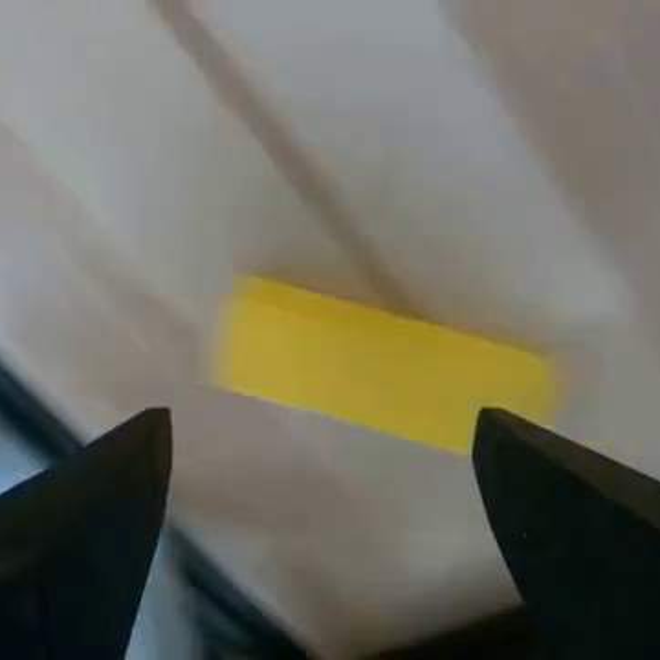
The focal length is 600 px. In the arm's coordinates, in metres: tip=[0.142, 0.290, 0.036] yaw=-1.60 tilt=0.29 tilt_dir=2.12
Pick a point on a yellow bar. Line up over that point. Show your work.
Yellow bar: at (382, 374)
Where the gripper would land: (351, 338)
Gap right in the picture ≈ 0.008 m
Gap up in the picture ≈ -0.010 m
Picture right, in the arm's axes = (cos(yaw), sin(yaw)) = (cos(-1.60), sin(-1.60)) = (-0.029, -1.000)
Picture up, in the arm's axes = (-sin(yaw), cos(yaw)) = (1.000, -0.029)
Move = gap right × picture right + gap up × picture up = 0.008 × (-0.029, -1.000) + (-0.010) × (1.000, -0.029) = (-0.010, -0.008) m
New position = tip + move = (0.142, 0.290) + (-0.010, -0.008) = (0.132, 0.282) m
Length of the move = √((-0.010)² + (-0.008)²) = 0.013 m
Lined up before the move (within 0.02 m)? 0.013 < 0.02, so yes
